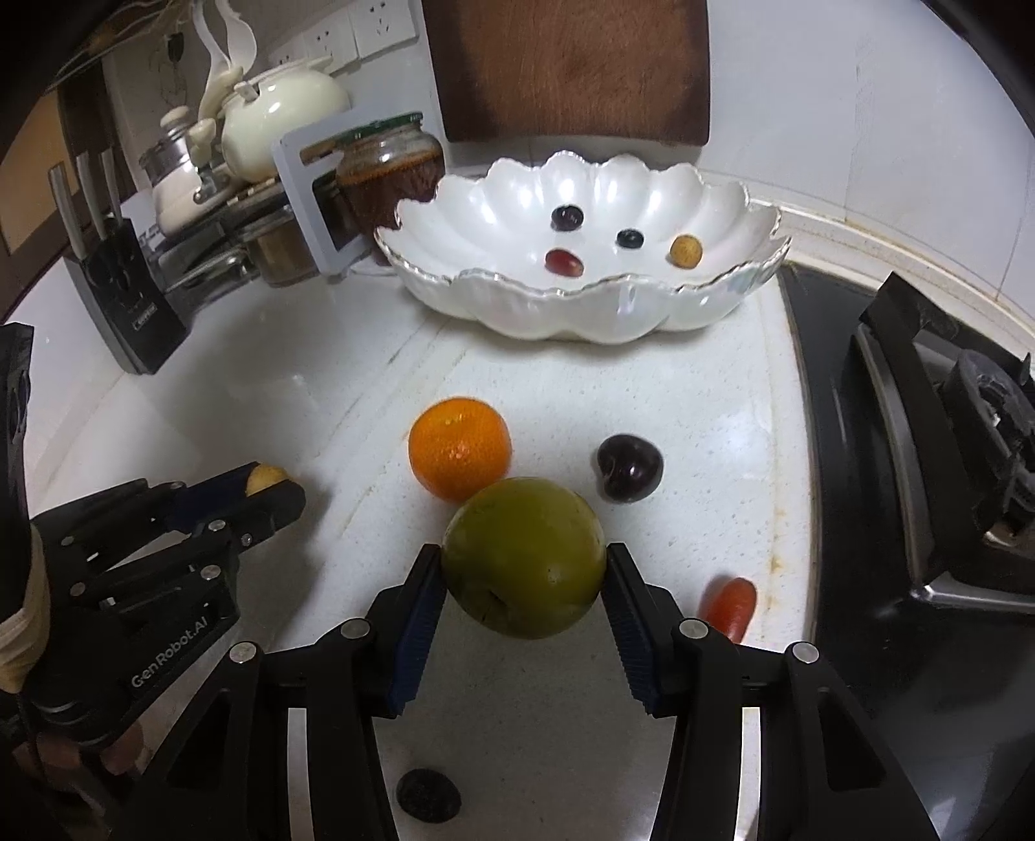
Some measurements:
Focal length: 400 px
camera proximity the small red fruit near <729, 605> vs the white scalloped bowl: the small red fruit
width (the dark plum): 2.7 cm
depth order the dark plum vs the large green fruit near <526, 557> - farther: the dark plum
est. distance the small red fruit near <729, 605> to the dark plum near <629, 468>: 6.7 cm
